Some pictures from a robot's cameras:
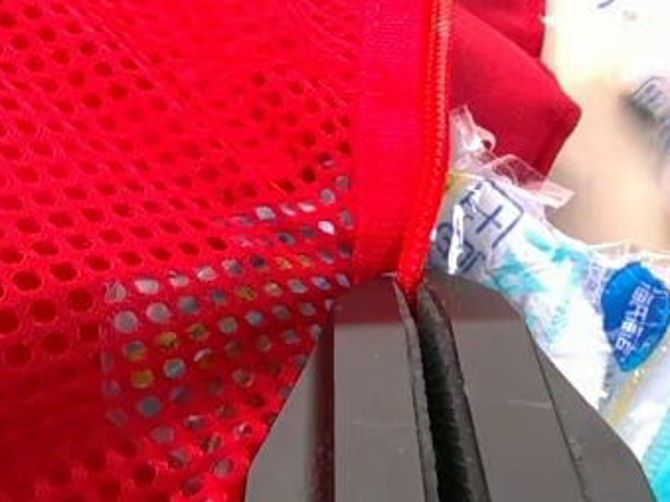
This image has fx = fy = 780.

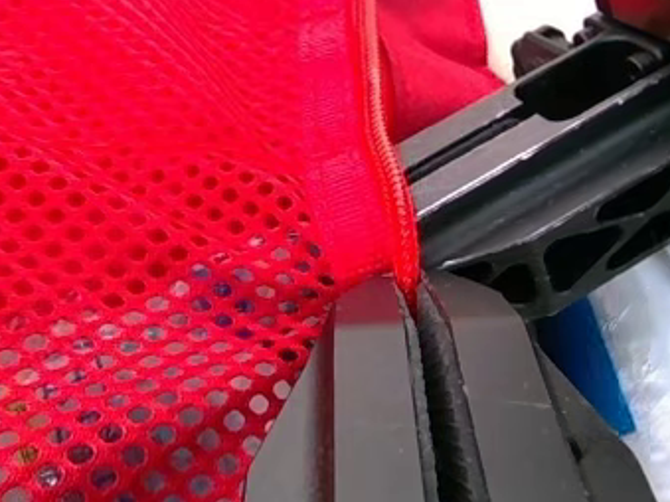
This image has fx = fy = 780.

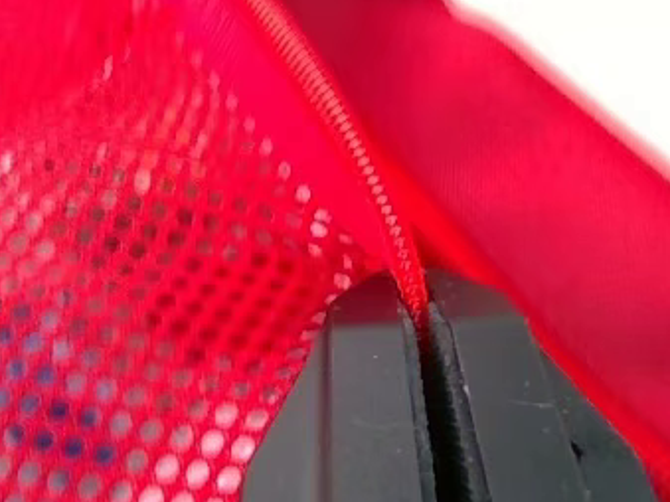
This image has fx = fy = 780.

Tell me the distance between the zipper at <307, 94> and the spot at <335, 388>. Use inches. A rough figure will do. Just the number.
2
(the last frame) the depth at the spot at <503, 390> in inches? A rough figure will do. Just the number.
3
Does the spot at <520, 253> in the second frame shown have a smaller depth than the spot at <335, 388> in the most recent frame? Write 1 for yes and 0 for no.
0
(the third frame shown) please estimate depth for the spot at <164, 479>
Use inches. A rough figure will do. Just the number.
4
